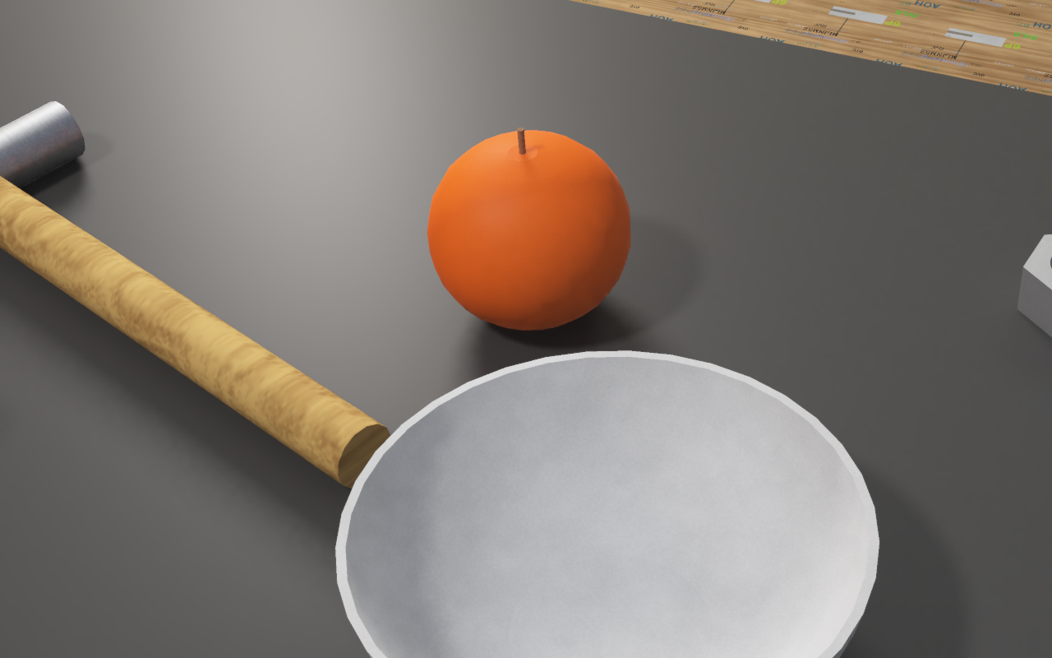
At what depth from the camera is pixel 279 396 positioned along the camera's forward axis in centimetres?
61.0

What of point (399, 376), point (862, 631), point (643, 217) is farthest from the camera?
point (643, 217)

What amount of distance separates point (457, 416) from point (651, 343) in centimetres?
11.5

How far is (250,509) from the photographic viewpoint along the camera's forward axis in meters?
0.602

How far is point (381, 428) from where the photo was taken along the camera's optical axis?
23.60 inches

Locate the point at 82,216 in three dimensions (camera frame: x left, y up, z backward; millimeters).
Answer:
(190, 48, -744)

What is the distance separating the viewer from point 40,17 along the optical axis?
0.882 m

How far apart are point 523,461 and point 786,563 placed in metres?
0.094

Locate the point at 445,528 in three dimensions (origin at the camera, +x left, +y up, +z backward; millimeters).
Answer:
(26, -65, -562)

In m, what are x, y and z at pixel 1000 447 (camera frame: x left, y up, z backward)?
(-0.164, -0.041, -0.599)

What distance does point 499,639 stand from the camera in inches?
21.41

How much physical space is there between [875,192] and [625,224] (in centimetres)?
13.3

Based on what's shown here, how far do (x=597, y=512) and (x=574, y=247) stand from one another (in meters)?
0.100

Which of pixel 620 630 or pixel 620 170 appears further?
pixel 620 170

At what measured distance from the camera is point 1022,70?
241.6 cm

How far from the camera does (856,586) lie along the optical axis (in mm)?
503

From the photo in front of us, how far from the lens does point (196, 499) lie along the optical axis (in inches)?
23.91

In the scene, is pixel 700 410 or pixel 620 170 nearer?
pixel 700 410

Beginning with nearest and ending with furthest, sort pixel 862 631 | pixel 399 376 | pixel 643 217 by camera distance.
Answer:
pixel 862 631 → pixel 399 376 → pixel 643 217

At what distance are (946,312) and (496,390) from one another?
19.1 cm

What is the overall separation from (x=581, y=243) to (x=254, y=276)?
0.505 feet

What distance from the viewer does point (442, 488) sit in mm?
565

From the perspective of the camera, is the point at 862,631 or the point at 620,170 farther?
the point at 620,170
